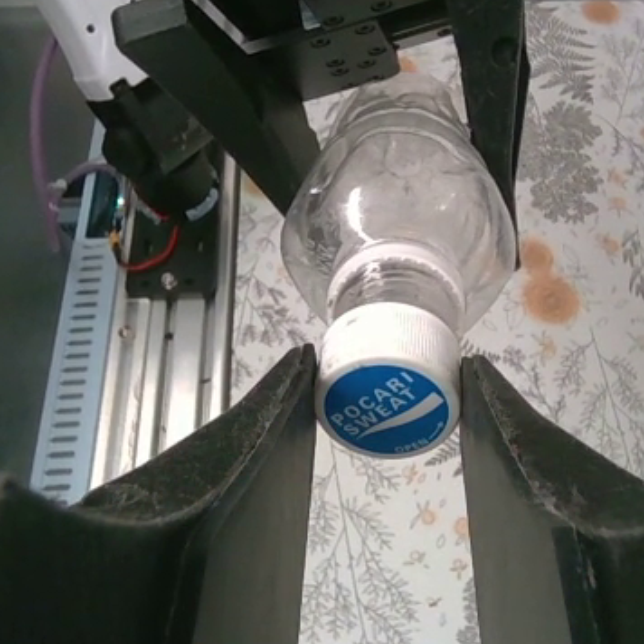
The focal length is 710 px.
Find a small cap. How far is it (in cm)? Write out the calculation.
Position in the image: (388, 369)
Edges: (387, 303), (387, 456)
Size in pixels = 456 − 303 = 153 px
Real size ≈ 3.1 cm
Distance = focal length × real size ÷ size in pixels = 710 × 3.1 ÷ 153 = 14.4 cm
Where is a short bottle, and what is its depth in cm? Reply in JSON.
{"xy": [397, 234], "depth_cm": 16.6}
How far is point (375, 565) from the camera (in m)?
0.470
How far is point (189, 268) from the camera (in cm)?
56.8
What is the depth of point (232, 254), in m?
0.592
